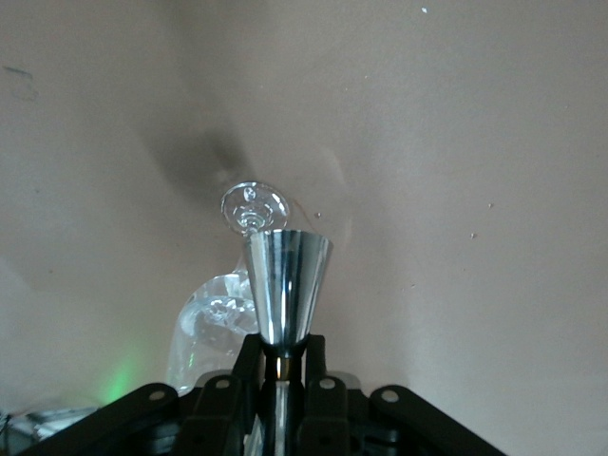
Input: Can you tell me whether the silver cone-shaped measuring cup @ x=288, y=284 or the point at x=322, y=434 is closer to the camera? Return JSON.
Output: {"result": "point at x=322, y=434"}
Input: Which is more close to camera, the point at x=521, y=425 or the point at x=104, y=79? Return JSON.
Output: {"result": "point at x=104, y=79"}
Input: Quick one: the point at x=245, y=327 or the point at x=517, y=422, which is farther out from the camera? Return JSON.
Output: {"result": "point at x=517, y=422"}
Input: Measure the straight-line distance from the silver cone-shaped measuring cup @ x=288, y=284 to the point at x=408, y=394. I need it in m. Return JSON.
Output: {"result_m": 0.062}
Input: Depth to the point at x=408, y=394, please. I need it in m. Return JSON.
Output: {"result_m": 0.111}
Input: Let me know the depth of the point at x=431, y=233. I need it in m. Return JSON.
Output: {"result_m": 0.379}
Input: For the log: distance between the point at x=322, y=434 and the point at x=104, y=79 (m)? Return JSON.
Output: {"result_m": 0.305}
